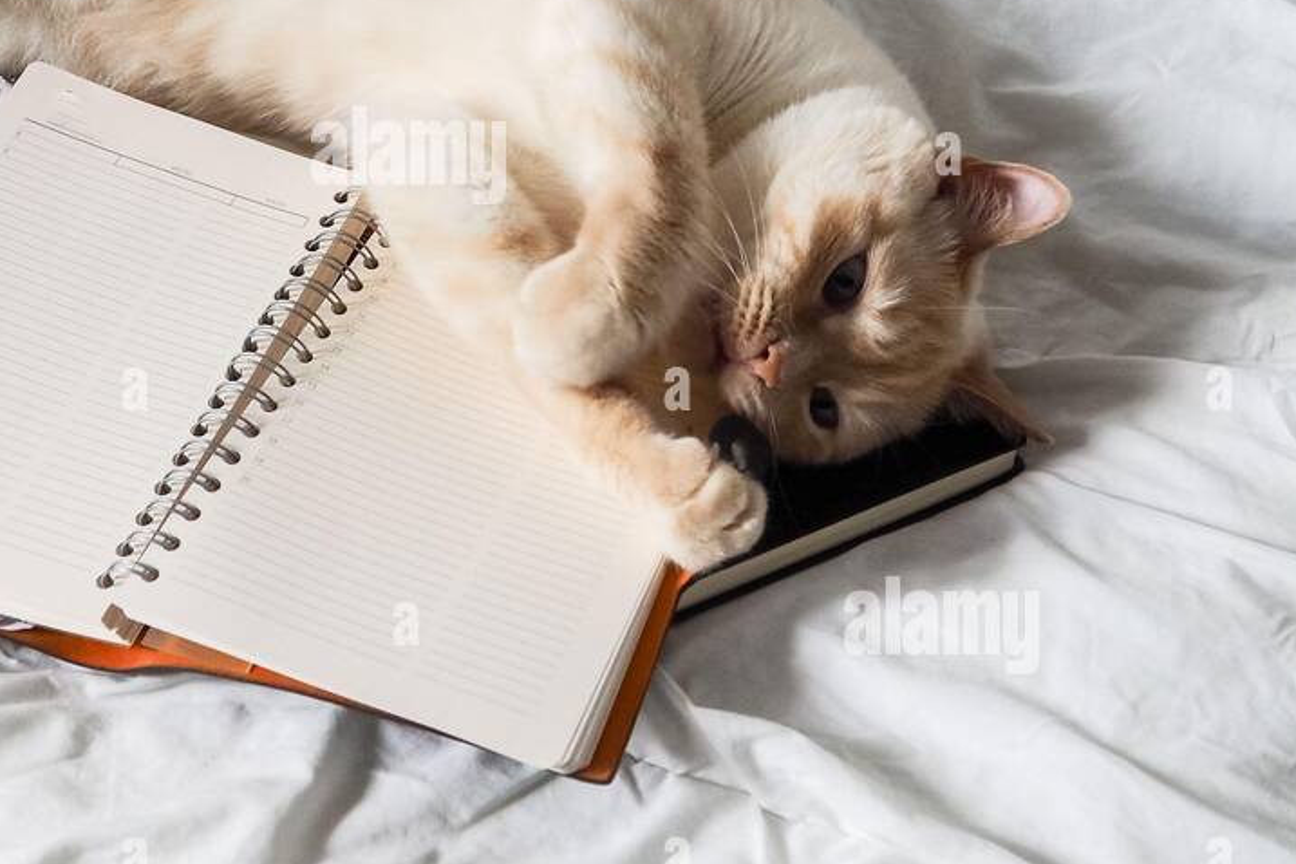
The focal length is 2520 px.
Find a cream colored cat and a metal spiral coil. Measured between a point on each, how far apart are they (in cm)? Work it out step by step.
Cream colored cat: pixel (393, 11), depth ≈ 103.2 cm
Metal spiral coil: pixel (250, 387), depth ≈ 91.1 cm
Difference across the image ≈ 15.6 cm
Depth difference = 103.2 − 91.1 = 12.1 cm
Total distance = √(difference across the image² + depth difference²) = √(15.6² + 12.1²) = 19.7 cm
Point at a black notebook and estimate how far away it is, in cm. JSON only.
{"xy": [852, 497], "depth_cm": 91.3}
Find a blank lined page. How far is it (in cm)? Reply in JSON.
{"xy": [33, 351], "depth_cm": 93.1}
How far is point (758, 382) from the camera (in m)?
0.934
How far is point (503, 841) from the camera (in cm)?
83.9
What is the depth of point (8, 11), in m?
1.073
